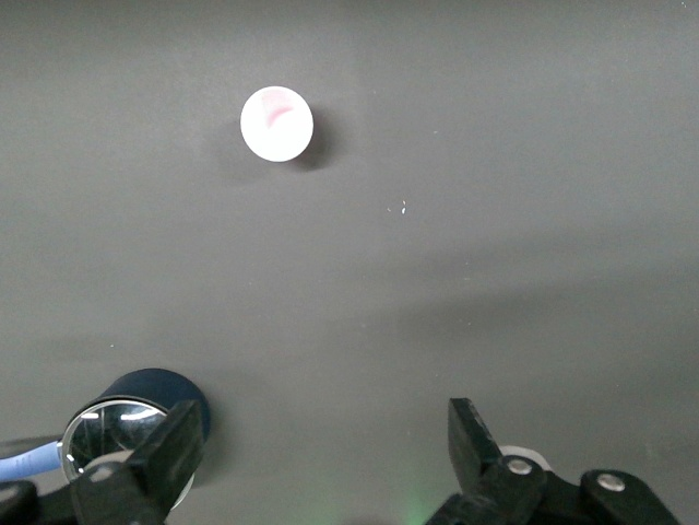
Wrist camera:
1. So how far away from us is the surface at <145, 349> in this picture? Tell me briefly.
The range from the camera to the surface at <145, 349> is 0.595m.
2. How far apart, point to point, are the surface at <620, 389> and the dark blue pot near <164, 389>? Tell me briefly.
As the crow flies, the surface at <620, 389> to the dark blue pot near <164, 389> is 0.648m.
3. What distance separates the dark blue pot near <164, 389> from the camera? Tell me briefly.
The camera sees the dark blue pot near <164, 389> at a depth of 0.570m.
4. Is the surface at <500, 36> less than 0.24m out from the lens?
no
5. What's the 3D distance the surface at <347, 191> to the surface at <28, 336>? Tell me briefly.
distance from the surface at <347, 191> to the surface at <28, 336> is roughly 0.491m
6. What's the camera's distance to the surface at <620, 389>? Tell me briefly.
The z-distance from the camera to the surface at <620, 389> is 0.612m.
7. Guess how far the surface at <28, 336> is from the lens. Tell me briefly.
In camera coordinates, the surface at <28, 336> has a depth of 0.589m.
